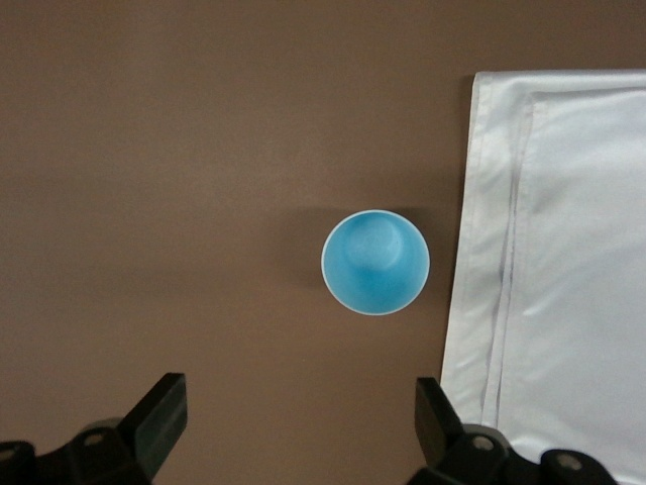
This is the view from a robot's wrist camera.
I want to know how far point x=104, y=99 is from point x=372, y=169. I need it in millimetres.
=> 259
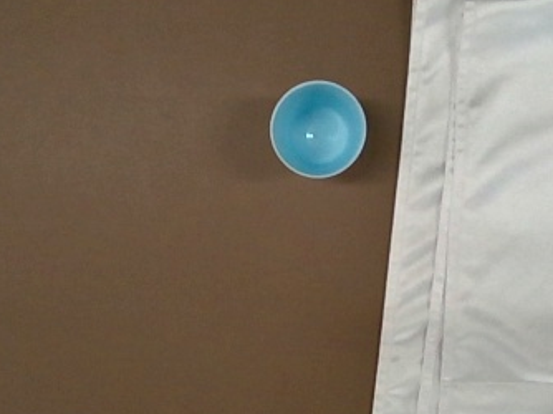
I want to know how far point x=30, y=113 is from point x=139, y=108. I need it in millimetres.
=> 104
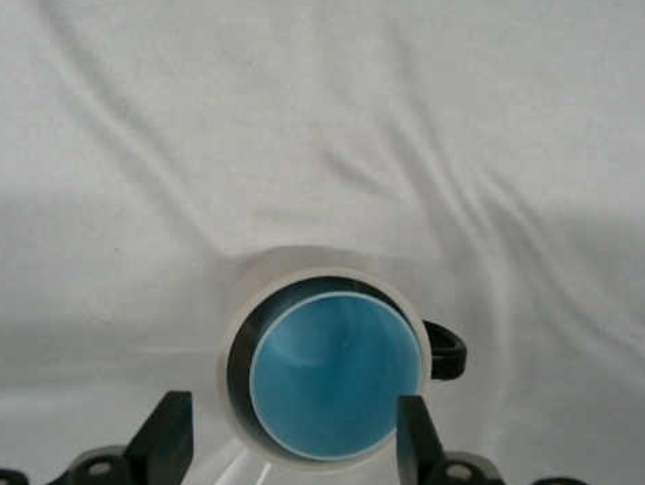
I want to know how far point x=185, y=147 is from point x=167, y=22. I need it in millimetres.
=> 66
